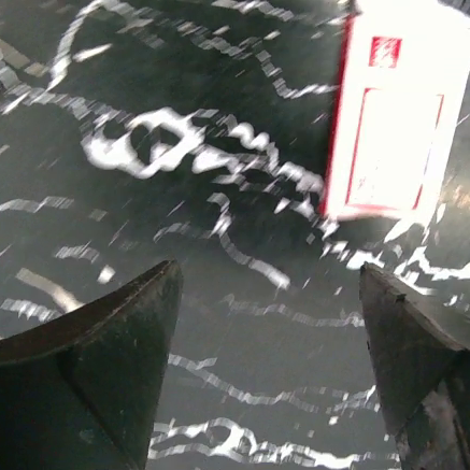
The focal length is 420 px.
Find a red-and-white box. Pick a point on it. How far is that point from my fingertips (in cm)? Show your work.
Where the fingertips would meet: pixel (268, 271), depth ≈ 14.9 cm
Red-and-white box: pixel (409, 45), depth ≈ 12.9 cm
Ahead = object depth - fingertip depth = 12.9 - 14.9 = -2.0 cm
Right of the fingertips ≈ 4.4 cm
Down from the fingertips ≈ -7.2 cm
Straight-line distance = √(ahead² + right² + down²) = √((-2.0)² + 4.4² + (-7.2)²) = 8.7 cm
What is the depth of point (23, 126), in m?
0.157
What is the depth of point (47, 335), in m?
0.081
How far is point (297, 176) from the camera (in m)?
0.160
